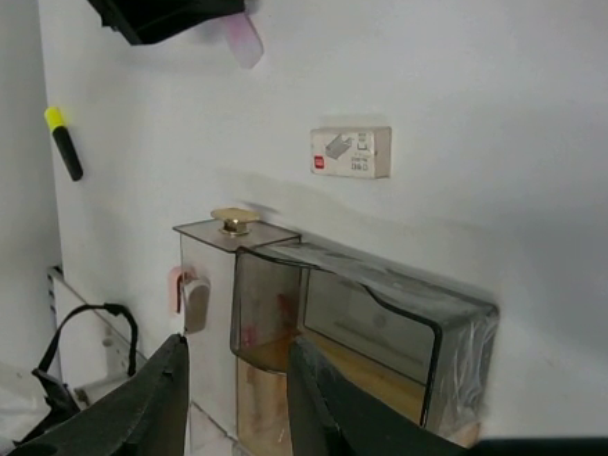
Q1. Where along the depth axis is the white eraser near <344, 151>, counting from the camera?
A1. Approximately 13.4 inches

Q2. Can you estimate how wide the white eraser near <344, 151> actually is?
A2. Approximately 1.2 inches

